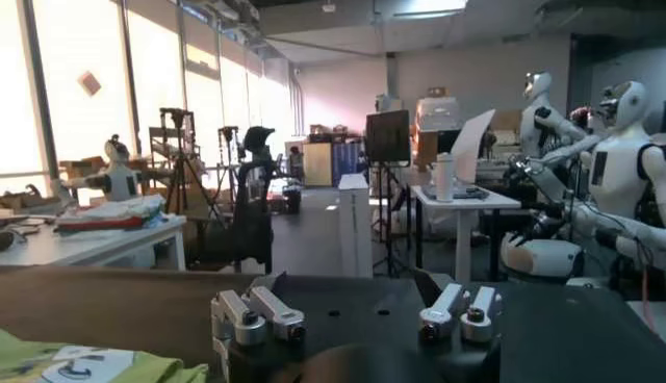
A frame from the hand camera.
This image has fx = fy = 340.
Operator: What's the camera's distance to the spot at (636, 109) in metres?
Robot: Around 1.52m.
Operator: distance camera the spot at (160, 183)
Report lengths in metres.
Robot: Around 4.38m.
Operator: Is the spot at (614, 74) nearer the camera than the spot at (24, 270), or is it the reverse?
Robot: the spot at (24, 270)
Operator: From the camera, how far is the spot at (300, 146) in metres?
Robot: Approximately 8.32m.
Operator: What depth does the camera see the spot at (91, 259) at in metres?
Robot: It's 0.95m away.
Operator: How much distance lies between the spot at (206, 16) and the spot at (160, 183), point to point in metres?
Robot: About 3.85m, straight-line.
